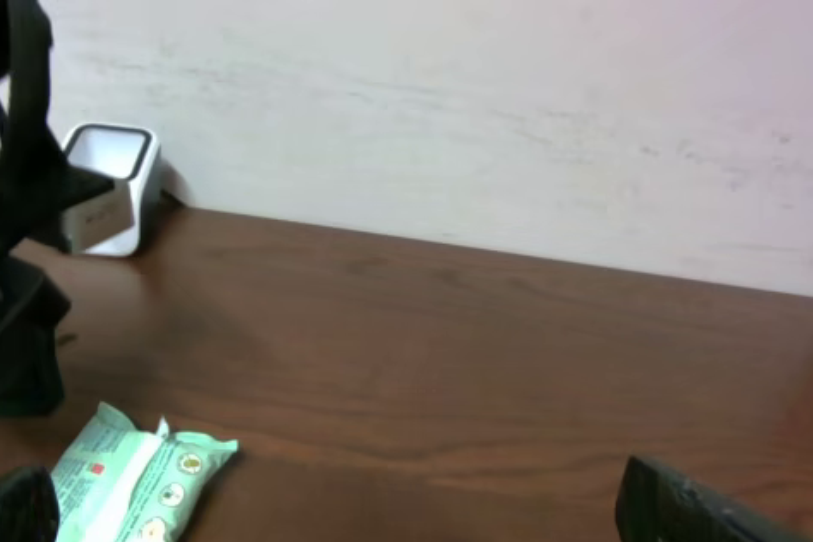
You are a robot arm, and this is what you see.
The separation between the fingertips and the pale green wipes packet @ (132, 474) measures 20 centimetres.
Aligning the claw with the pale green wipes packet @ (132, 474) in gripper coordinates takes 9 centimetres to the left and 11 centimetres down.
